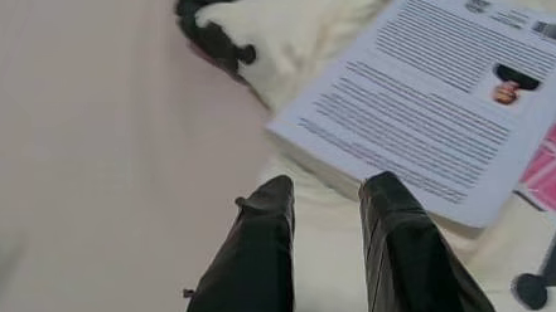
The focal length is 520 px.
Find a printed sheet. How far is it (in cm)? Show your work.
Position in the image: (441, 94)
Edge pixels: (360, 35), (538, 146)
Size in pixels = sqrt((538 - 360)^2 + (146 - 35)^2) = 210 px
True size: about 13.8 cm
Depth = focal length * true size / size in pixels = 520 * 13.8 / 210 = 34.2 cm
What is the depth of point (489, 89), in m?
0.33
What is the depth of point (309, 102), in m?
0.33
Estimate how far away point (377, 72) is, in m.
0.34
